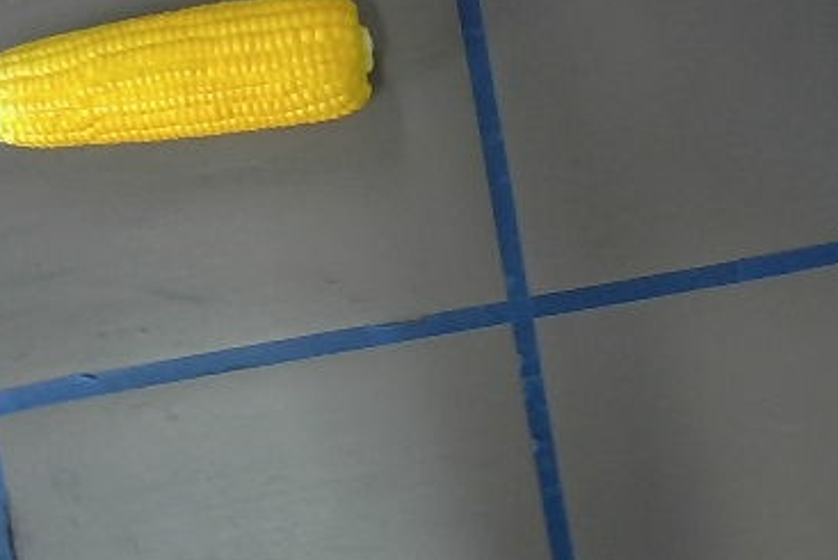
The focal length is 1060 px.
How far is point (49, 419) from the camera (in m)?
0.457
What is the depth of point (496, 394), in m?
0.462
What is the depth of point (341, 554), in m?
0.464
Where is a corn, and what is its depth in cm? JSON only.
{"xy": [270, 62], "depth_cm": 40.8}
